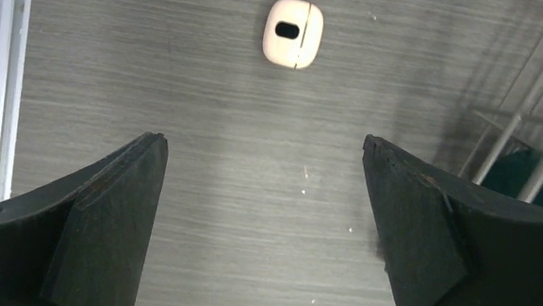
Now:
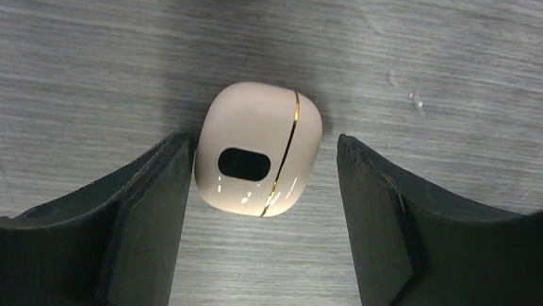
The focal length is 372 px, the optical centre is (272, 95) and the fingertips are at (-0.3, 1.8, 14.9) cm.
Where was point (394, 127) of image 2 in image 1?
[363, 31]
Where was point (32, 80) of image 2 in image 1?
[189, 3]
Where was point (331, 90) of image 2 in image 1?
[327, 9]
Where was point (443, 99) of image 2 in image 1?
[387, 15]
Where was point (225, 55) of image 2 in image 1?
out of view
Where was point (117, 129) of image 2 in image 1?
[224, 29]
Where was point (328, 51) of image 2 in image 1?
out of view
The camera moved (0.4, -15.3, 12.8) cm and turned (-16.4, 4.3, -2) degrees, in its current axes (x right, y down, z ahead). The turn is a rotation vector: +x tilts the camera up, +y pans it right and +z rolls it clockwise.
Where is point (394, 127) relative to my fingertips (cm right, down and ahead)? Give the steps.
Match in image 1: (363, 31)
Lens distortion: small
With the camera's turn undone = (363, 31) rotated by (16.4, -4.3, 2) degrees = (345, -82)
Shift in y = -82 - 127 = -209 px
Pixels from centre = -82 - 95 = -177 px
Depth = (focal length * move down - pixels from centre * move ahead) / shift = (372 * (-15.3) - (-177) * 12.8) / (-209) = (-5691.6 - (-2265.6)) / (-209) = -3426 / (-209) = 16.4 cm
Right of the camera = (x - centre x) * depth / focal length = (394 - 272) * 16.4 / 372 = 5.4 cm
Down from the camera = (y - centre y) * depth / focal length = (127 - 95) * 16.4 / 372 = 1.4 cm
From the fingertips = (right, down, depth) - fingertips = (5.4, 1.4, 16.4) - (-0.3, 1.8, 14.9) = (5.7, -0.4, 1.5) cm
Between the fingers? no
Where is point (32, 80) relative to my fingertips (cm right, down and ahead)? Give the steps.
Match in image 1: (189, 3)
Lens distortion: small
With the camera's turn undone = (189, 3) rotated by (16.4, -4.3, 2) degrees = (152, -130)
Shift in y = -130 - 80 = -210 px
Pixels from centre = -130 - 95 = -225 px
Depth = (focal length * move down - pixels from centre * move ahead) / shift = (372 * (-15.3) - (-225) * 12.8) / (-210) = (-5691.6 - (-2880)) / (-210) = -2811.6 / (-210) = 13.4 cm
Right of the camera: about -8.8 cm
Down from the camera: about -0.5 cm
From the fingertips = (right, down, depth) - fingertips = (-8.8, -0.5, 13.4) - (-0.3, 1.8, 14.9) = (-8.5, -2.3, -1.5) cm
Between the fingers? no
